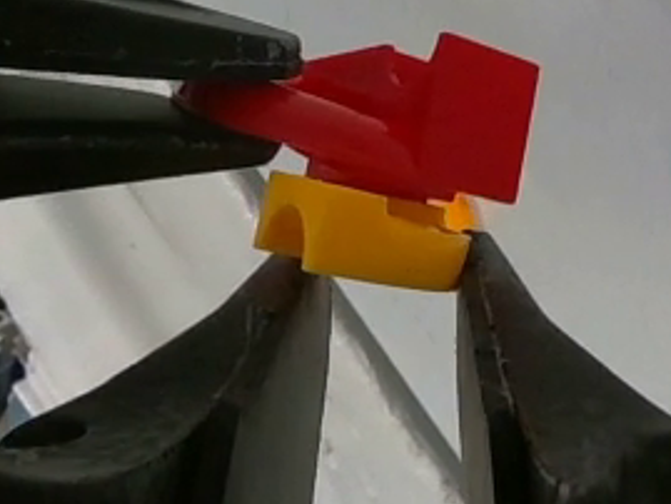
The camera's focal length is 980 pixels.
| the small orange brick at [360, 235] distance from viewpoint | 11.8 cm |
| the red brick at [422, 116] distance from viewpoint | 12.2 cm |
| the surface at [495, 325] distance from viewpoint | 10.1 cm |
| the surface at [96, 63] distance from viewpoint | 11.0 cm |
